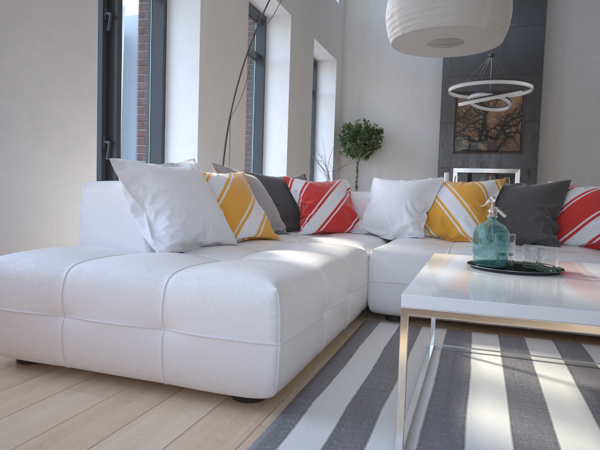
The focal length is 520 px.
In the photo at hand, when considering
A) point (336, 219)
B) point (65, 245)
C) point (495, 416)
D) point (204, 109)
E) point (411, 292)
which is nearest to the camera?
point (411, 292)

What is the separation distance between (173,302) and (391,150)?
7832mm

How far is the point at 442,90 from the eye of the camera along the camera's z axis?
847cm

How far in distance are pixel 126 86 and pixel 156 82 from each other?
35 centimetres

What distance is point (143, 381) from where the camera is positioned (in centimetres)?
188

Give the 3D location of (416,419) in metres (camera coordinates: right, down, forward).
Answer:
(0.36, 0.60, 1.60)

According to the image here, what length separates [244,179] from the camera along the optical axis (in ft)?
9.70

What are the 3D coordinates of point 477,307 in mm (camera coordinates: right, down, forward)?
(435, 204, 1276)

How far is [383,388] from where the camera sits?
1.85 meters

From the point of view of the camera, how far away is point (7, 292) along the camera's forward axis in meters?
1.90

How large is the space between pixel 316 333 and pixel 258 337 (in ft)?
1.25

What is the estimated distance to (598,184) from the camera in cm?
809

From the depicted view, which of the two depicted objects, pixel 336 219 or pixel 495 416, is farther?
pixel 336 219

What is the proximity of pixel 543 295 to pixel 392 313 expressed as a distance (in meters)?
1.49

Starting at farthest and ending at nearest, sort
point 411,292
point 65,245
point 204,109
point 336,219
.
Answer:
point 204,109 > point 336,219 > point 65,245 > point 411,292

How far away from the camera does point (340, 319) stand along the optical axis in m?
2.28

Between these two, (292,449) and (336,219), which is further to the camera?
(336,219)

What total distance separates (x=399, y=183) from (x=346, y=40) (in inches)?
255

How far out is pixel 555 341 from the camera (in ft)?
8.39

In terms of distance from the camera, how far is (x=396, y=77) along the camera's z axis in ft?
29.6

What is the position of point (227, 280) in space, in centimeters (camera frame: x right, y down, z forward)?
(-23, 18, 166)

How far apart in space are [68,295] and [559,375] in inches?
74.0

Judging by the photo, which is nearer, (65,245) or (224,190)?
(224,190)
